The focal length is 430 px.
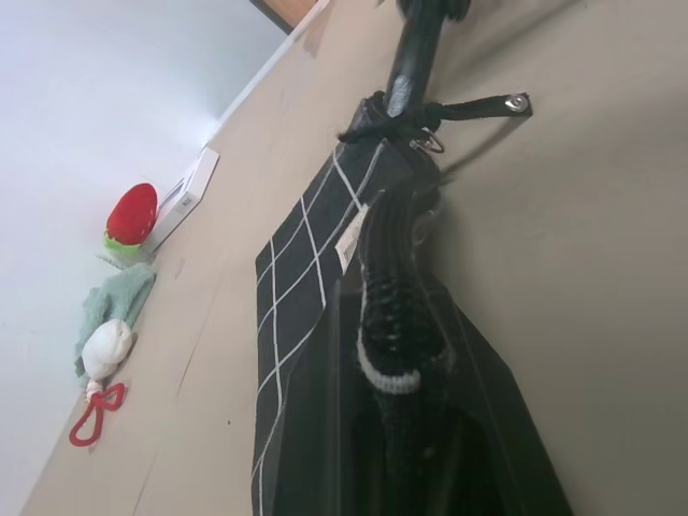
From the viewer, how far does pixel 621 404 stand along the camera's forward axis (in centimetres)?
7.9

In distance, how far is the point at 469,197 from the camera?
0.471 ft

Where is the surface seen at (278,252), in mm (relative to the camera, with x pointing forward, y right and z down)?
(224, -35, -3)

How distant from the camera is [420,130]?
15.6cm

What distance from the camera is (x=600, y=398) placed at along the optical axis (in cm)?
8.2

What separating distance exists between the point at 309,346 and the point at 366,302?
0.042ft

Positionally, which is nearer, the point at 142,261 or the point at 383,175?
the point at 383,175

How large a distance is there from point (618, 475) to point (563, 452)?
0.010m

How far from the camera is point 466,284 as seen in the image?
125 mm

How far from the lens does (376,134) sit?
160 mm

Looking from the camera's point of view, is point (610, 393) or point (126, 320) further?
point (126, 320)

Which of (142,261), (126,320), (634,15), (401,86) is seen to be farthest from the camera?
(142,261)

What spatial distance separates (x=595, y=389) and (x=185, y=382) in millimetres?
254

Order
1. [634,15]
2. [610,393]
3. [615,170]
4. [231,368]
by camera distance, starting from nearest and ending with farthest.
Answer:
[610,393]
[615,170]
[634,15]
[231,368]

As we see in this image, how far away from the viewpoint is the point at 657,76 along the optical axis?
109 millimetres

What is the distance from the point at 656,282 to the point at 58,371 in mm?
640

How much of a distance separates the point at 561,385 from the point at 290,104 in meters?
0.402

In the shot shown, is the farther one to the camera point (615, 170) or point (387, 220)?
point (615, 170)

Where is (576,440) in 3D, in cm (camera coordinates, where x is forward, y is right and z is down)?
(8.2, 4.5, 3.5)

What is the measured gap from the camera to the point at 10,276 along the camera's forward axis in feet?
1.778

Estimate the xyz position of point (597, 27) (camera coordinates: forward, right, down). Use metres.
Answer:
(0.136, 0.081, -0.075)

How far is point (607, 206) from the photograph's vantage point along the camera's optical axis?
4.00 inches
